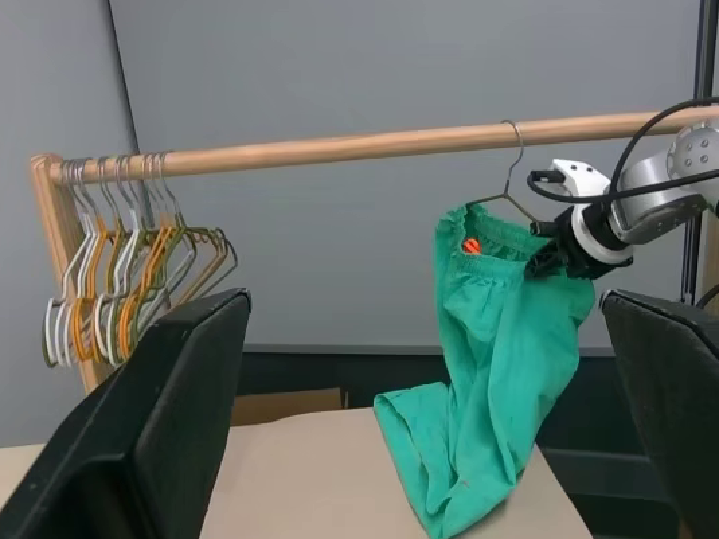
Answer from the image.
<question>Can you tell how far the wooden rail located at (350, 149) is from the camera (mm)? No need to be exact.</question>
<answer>573 millimeters.</answer>
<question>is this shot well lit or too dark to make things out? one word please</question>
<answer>well-lit</answer>
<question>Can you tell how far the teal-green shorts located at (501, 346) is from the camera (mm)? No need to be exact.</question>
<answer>519 millimeters.</answer>
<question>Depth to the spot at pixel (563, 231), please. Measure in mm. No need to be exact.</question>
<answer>485 millimeters.</answer>
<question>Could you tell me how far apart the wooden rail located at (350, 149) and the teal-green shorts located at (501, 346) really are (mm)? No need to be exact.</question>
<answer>260 millimeters.</answer>
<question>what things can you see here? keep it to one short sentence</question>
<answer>there's a wooden rail, wire hangers, a green garment, a robot arm, dark gripper fingers, a beige tabletop and a grey wall.</answer>
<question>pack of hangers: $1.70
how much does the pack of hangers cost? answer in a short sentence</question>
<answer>the pack of hangers costs $1.70.</answer>
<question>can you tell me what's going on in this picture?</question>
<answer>a robot arm is holding a green piece of clothing by a hanger on a wooden rail, with a bunch of empty hangers off to the left.</answer>
